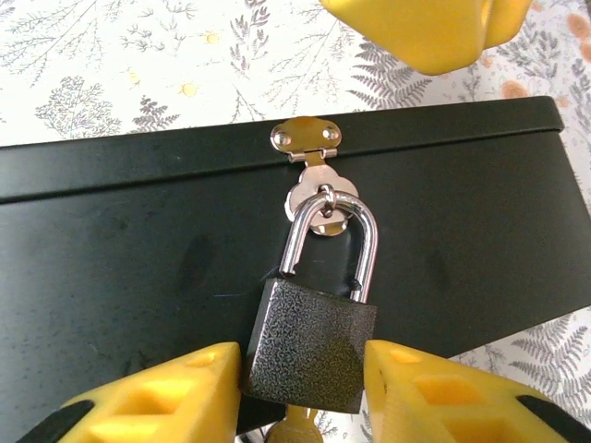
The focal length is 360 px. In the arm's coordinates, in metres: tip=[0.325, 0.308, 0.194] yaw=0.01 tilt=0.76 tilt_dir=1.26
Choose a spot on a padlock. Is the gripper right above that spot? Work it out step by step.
Padlock: pixel (310, 332)
Spot straight below the gripper: (299, 357)
Offset right in the image ~ 0.003 m
Offset up in the image ~ 0.006 m
Image right, in the arm's axes = (cos(yaw), sin(yaw)) = (cos(0.01), sin(0.01)) = (1.000, 0.010)
Image up, in the arm's axes = (-sin(yaw), cos(yaw)) = (-0.010, 1.000)
Move = offset right * image right + offset up * image up = 0.003 * (1.000, 0.010) + 0.006 * (-0.010, 1.000) = (0.003, 0.006) m
Goal = tip + move = (0.325, 0.308) + (0.003, 0.006) = (0.328, 0.314) m
Distance to move = sqrt(0.003**2 + 0.006**2) = 0.007 m
Lined up (within 0.02 m)? 0.007 < 0.02, so yes
